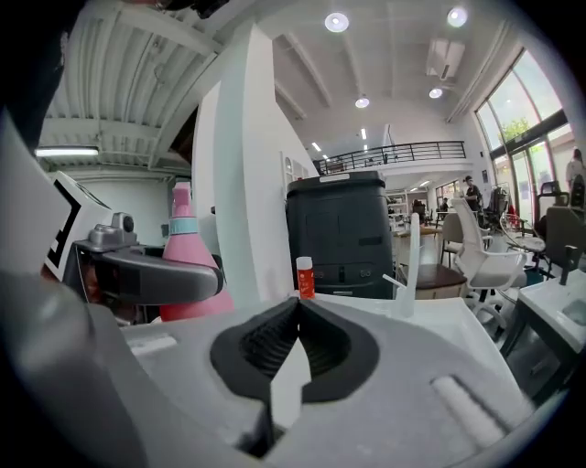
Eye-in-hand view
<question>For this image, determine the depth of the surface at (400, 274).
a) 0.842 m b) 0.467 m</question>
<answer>a</answer>
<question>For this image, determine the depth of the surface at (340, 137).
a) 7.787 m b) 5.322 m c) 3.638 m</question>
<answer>b</answer>
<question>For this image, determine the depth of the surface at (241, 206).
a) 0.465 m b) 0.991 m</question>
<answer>a</answer>
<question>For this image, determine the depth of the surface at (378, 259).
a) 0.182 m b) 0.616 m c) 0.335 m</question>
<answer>b</answer>
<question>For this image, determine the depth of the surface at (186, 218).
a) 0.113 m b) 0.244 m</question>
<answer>a</answer>
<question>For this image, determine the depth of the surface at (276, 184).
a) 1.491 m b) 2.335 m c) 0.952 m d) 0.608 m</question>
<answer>d</answer>
